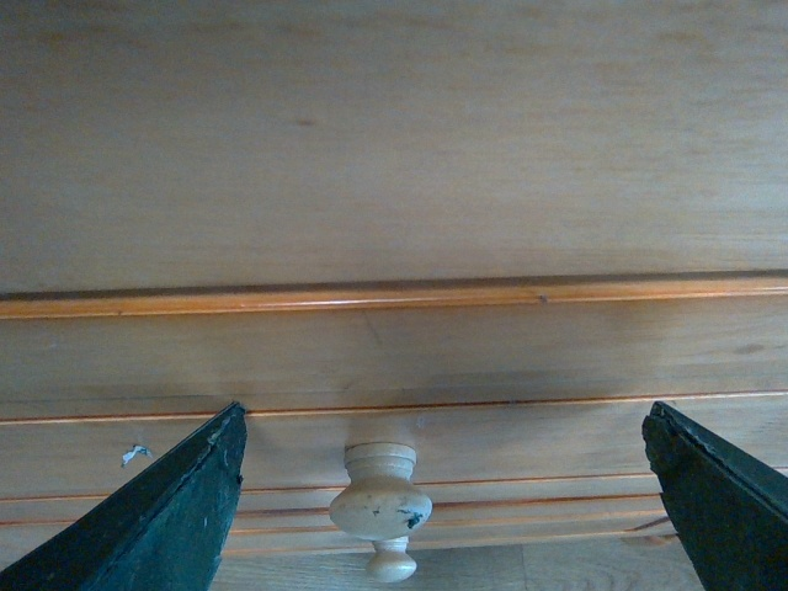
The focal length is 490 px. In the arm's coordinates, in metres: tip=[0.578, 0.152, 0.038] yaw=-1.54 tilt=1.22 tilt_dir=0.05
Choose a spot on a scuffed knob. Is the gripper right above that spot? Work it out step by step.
Scuffed knob: at (379, 499)
Where the gripper would land: (433, 411)
Error right in the image ~ -0.011 m
Error up in the image ~ -0.011 m
Image right, in the arm's axes = (cos(yaw), sin(yaw)) = (cos(-1.54), sin(-1.54)) = (0.031, -1.000)
Image up, in the arm's axes = (-sin(yaw), cos(yaw)) = (1.000, 0.031)
Move = error right * image right + error up * image up = -0.011 * (0.031, -1.000) + (-0.011) * (1.000, 0.031) = (-0.011, 0.011) m
Goal = tip + move = (0.578, 0.152) + (-0.011, 0.011) = (0.567, 0.163) m
Distance to move = sqrt((-0.011)**2 + 0.011**2) = 0.016 m
Lined up (within 0.02 m)? 0.016 < 0.02, so yes
